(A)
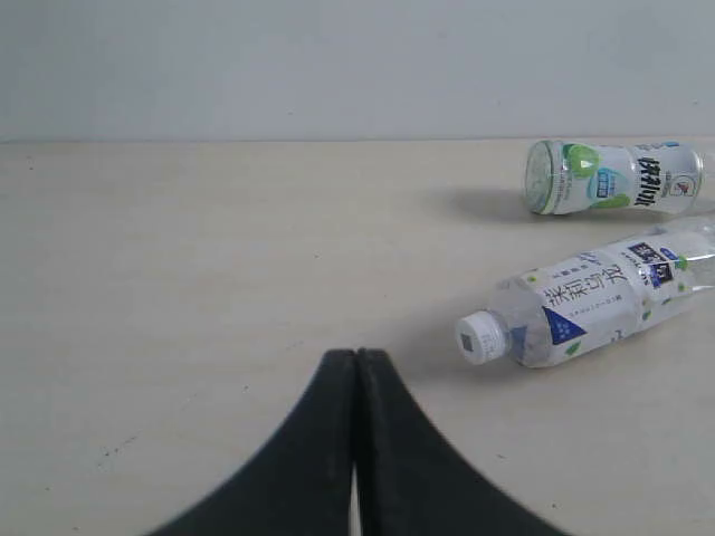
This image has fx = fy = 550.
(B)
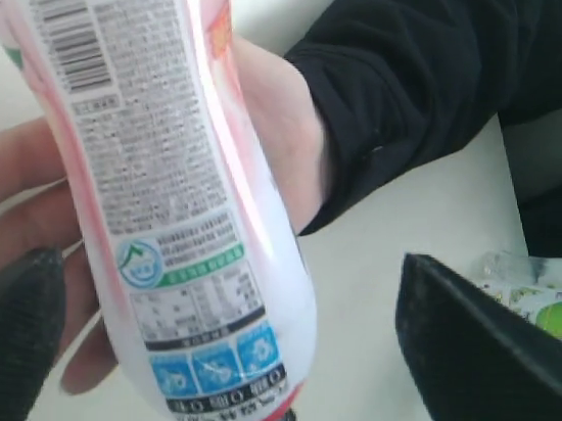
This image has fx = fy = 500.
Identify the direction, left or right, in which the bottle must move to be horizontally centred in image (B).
right
